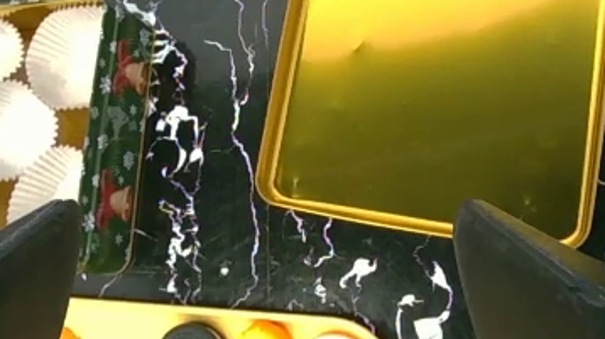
Does moving the gripper forward 30 cm result in the fingertips passing the yellow tray seen at (443, 64)?
[A] Yes
[B] No
-> [A] Yes
is the gold tin seen at (124, 66) left of the gripper?
[A] Yes
[B] No
-> [A] Yes
are the fingers sitting to the right of the yellow tray seen at (443, 64)?
[A] Yes
[B] No
-> [B] No
